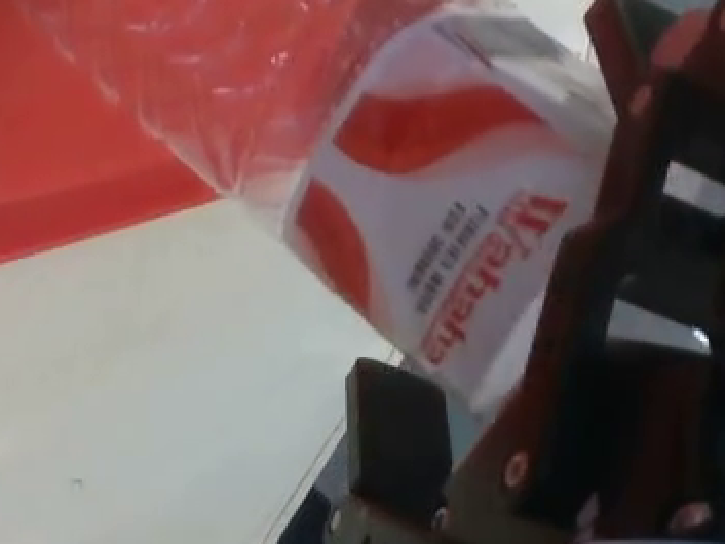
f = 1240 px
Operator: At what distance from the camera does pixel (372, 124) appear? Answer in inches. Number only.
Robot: 8.9
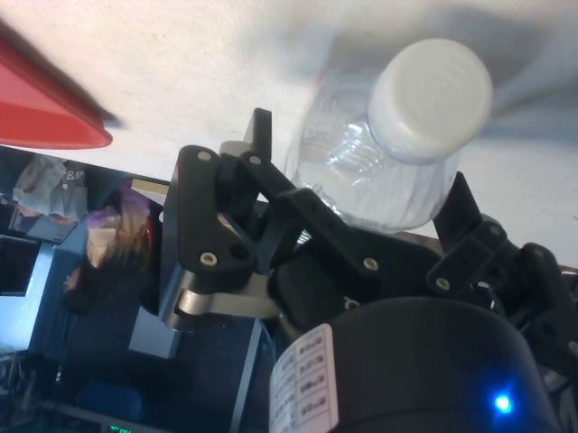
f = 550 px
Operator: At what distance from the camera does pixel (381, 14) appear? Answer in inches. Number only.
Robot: 7.4
